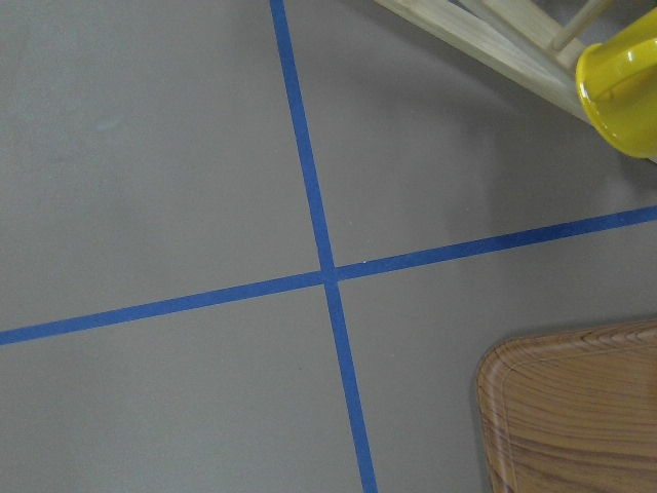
Q: What distance is the point at (x=308, y=323) from the camera at in meters? Round it. Format: JSON
A: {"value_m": 0.34}
Q: How far into the scene is the point at (x=151, y=325), counting from the camera in meters? Round it. Format: JSON
A: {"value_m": 0.35}
Q: What is the distance between the camera and the point at (x=163, y=137) in meters? Round it. Format: JSON
A: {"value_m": 0.35}
Q: Farther one, the point at (x=643, y=253) or the point at (x=607, y=112)? Format: JSON
A: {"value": "point at (x=643, y=253)"}
Q: If I drew a straight line from the point at (x=69, y=76) to the point at (x=308, y=323), how long would it be in meters? Round it. Format: JSON
A: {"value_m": 0.26}
Q: Quick one: depth of the point at (x=69, y=76) in meters? Round it. Format: JSON
A: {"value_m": 0.36}
